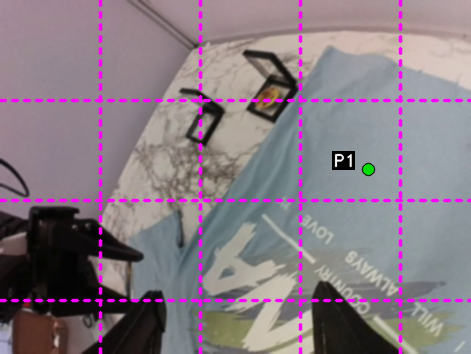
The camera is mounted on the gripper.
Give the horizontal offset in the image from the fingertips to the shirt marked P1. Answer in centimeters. 15.3 cm right
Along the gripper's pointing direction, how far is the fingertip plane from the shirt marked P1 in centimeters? 16.7 cm
